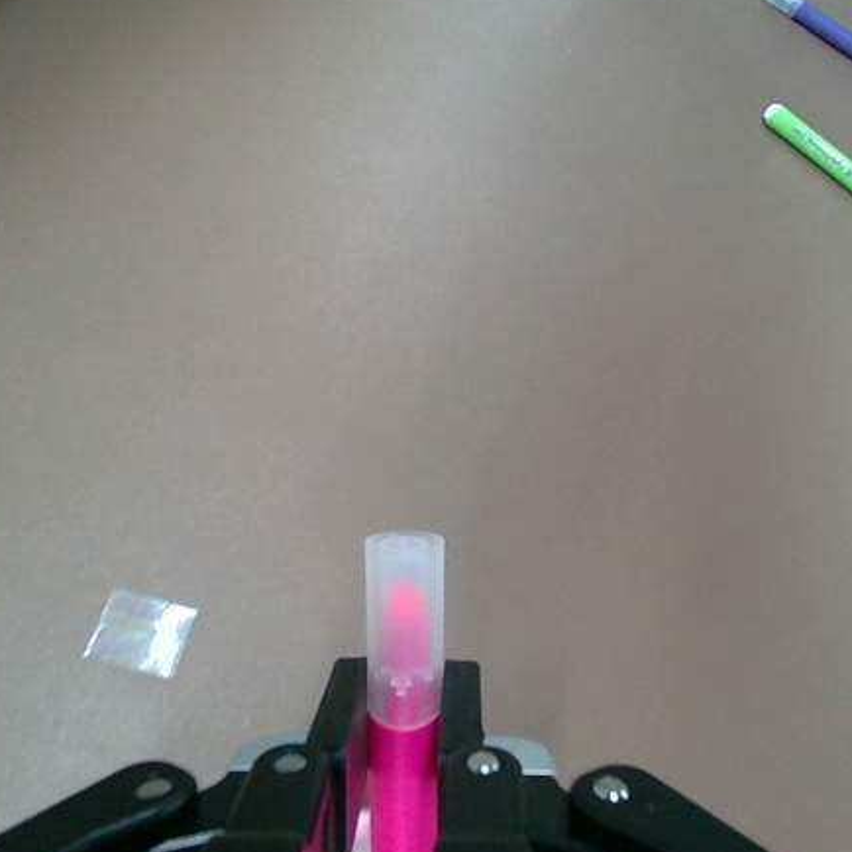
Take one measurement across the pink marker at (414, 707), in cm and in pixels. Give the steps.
Actual size: about 1.4 cm
Edges: (368, 707), (440, 707)
Size in the image = 440 - 368 = 72 px
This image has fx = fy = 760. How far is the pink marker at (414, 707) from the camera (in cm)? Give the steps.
Distance from the camera = focal length * actual size / size in the image = 760 * 1.4 / 72 = 14.8 cm
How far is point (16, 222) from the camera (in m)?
0.33
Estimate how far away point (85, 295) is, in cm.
32.2
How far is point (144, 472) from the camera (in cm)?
29.0
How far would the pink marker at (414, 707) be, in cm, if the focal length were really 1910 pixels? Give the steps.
Distance from the camera = focal length * actual size / size in the image = 1910 * 1.4 / 72 = 37.1 cm
